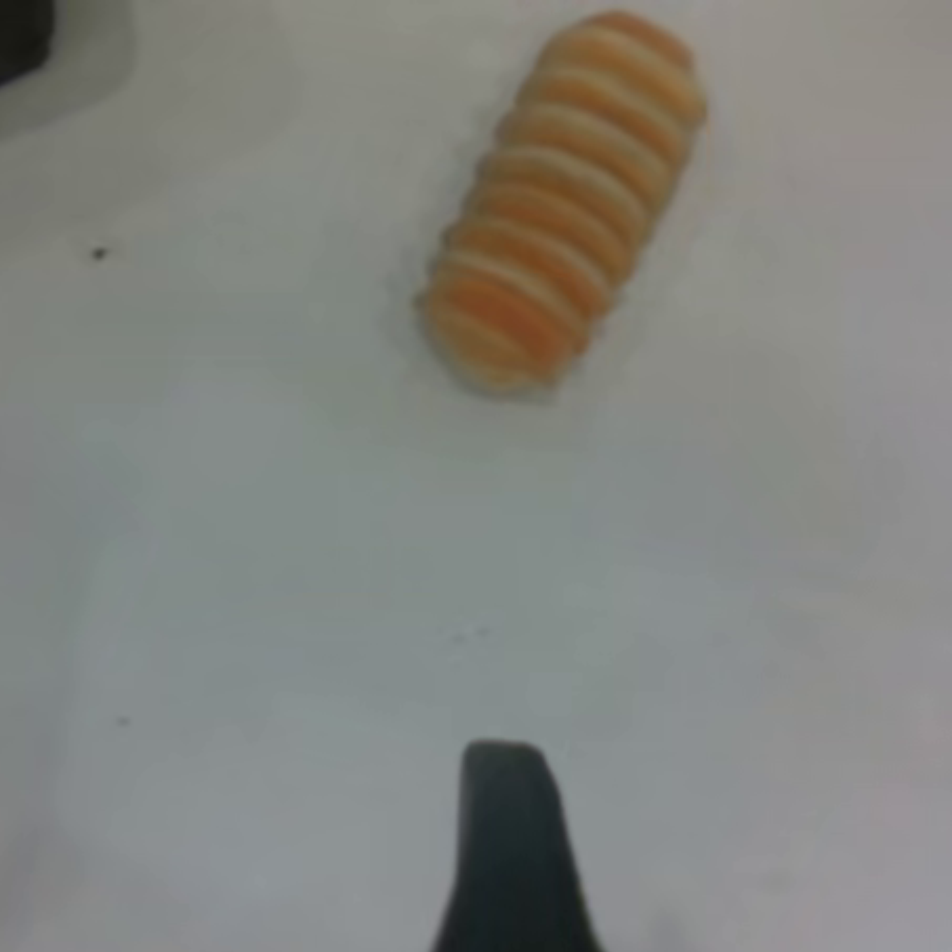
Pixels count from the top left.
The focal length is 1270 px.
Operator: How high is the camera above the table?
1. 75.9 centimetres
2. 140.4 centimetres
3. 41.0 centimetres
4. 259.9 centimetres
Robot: 3.
